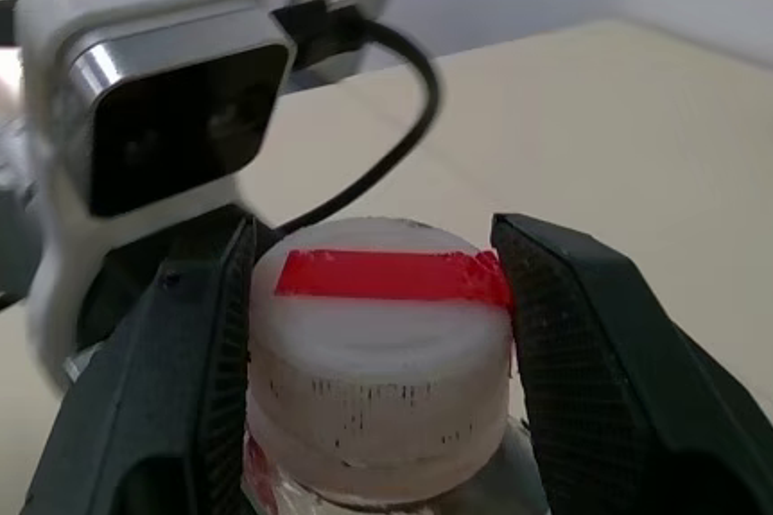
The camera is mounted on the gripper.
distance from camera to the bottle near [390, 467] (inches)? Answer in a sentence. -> The camera is separated from the bottle near [390, 467] by 3.7 inches.
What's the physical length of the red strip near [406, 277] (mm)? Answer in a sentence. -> End to end, the red strip near [406, 277] spans about 30 millimetres.
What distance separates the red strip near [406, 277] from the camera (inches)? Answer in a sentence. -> The red strip near [406, 277] is at a depth of 3.7 inches.
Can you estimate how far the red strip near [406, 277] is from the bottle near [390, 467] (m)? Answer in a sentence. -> A straight line from the bottle near [390, 467] to the red strip near [406, 277] would be 0.025 metres long.
